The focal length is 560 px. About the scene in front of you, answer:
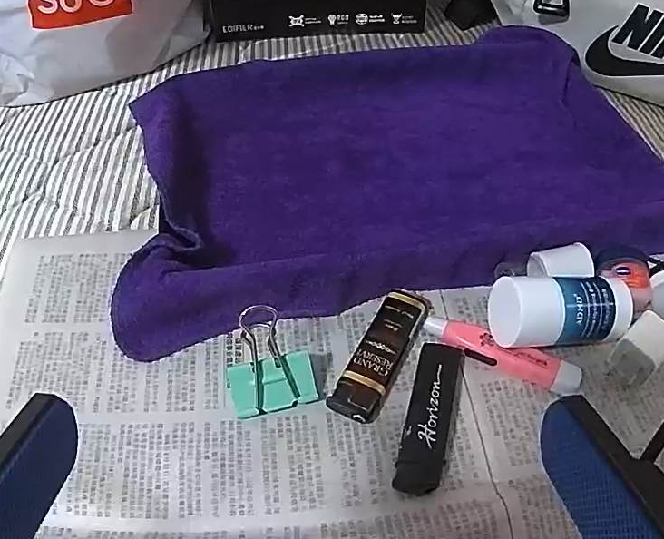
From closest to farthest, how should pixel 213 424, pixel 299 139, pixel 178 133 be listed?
pixel 213 424, pixel 178 133, pixel 299 139

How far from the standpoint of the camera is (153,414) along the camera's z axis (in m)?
0.27

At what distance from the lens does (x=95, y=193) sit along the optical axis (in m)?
0.37

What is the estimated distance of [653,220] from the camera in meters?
0.31

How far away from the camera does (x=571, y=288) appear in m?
0.26

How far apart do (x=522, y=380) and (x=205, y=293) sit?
0.559 ft

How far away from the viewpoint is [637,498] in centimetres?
7.4

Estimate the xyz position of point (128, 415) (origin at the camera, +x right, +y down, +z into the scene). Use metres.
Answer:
(-0.103, 0.075, 0.264)

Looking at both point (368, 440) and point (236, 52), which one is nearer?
point (368, 440)

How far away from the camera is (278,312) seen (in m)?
0.30

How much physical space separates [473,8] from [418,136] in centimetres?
22.9

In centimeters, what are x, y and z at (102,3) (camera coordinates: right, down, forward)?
(-18.0, -20.9, 37.8)

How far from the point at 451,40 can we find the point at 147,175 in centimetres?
32.4

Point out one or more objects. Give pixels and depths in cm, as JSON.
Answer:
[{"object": "pink highlighter", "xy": [504, 355], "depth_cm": 27.4}, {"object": "brown-and-gold tube", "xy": [379, 355], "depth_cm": 27.8}, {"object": "black Horizon case", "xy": [428, 419], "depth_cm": 25.1}, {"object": "green binder clip", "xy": [268, 382], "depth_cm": 26.5}, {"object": "purple towel", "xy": [392, 163], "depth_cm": 37.9}]

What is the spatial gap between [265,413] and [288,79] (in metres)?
0.26

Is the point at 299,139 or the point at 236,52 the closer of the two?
the point at 299,139

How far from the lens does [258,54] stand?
491 millimetres

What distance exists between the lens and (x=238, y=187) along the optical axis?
36.5 cm
